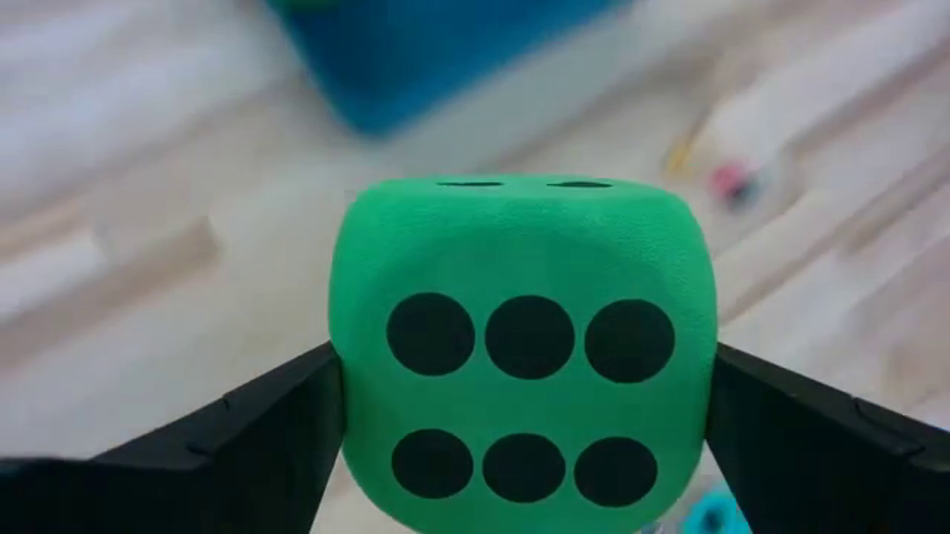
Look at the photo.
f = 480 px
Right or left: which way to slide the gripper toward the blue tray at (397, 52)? left
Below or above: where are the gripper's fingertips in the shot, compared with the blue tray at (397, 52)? below
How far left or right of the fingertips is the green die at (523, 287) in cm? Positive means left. 0.2
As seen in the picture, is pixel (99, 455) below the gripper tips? yes
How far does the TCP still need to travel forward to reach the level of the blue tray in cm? 22.4
